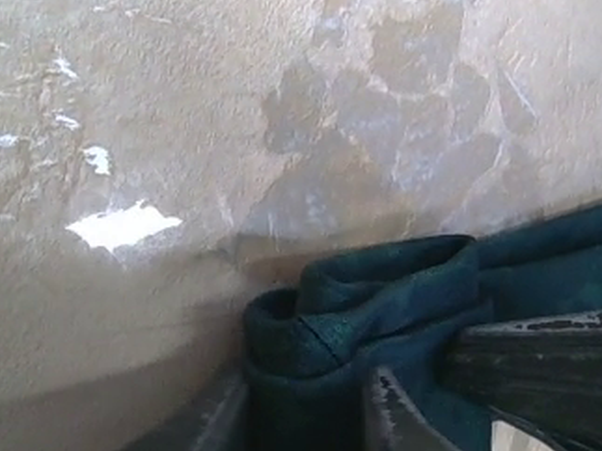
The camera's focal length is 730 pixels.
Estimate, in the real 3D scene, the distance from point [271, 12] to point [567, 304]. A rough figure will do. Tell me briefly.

The direct distance between point [271, 12] and point [567, 304] works out to 12 centimeters.

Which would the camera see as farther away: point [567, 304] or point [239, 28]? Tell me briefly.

Of the two, point [567, 304] and point [239, 28], the farther is point [567, 304].

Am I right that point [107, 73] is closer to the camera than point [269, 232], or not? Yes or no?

Yes.

